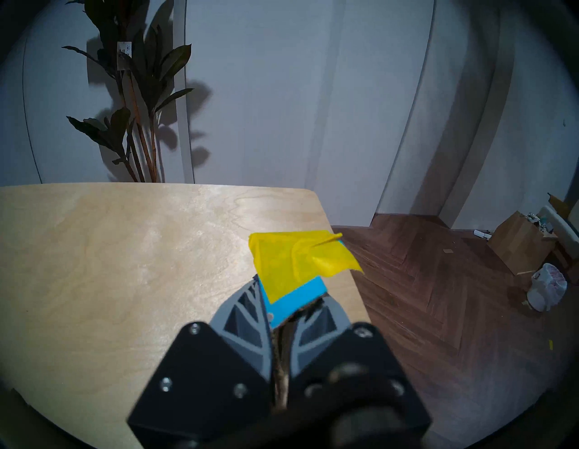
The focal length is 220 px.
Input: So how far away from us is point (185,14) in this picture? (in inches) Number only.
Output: 36.9
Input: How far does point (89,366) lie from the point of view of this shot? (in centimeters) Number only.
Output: 11.0
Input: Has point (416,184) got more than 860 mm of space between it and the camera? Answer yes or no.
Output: Yes.
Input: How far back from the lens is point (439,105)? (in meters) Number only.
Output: 1.331
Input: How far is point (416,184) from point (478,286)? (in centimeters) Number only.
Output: 87.8
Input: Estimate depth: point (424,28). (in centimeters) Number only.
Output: 90.1
